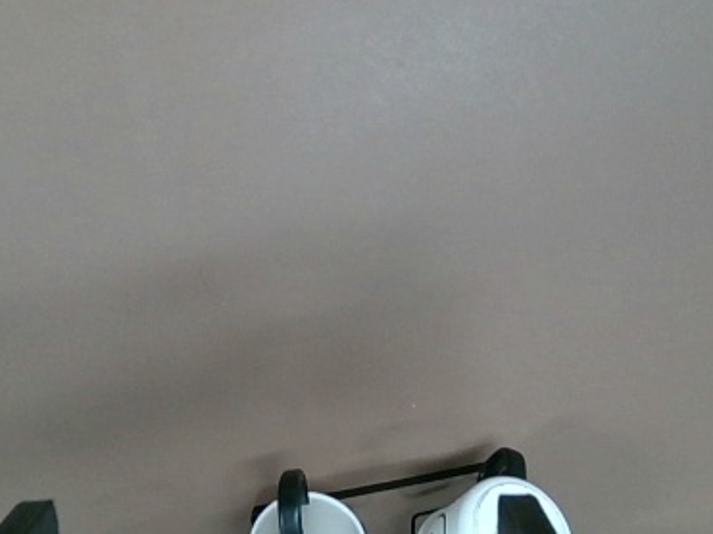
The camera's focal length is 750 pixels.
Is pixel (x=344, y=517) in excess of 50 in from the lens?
No

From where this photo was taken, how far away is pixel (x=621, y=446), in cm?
~65.7 cm

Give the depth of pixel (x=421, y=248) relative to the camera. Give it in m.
~0.620 m

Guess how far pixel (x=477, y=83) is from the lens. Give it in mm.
~595 mm

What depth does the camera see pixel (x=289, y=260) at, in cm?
~61.9 cm

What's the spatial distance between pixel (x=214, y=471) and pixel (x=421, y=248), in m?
~0.266 m

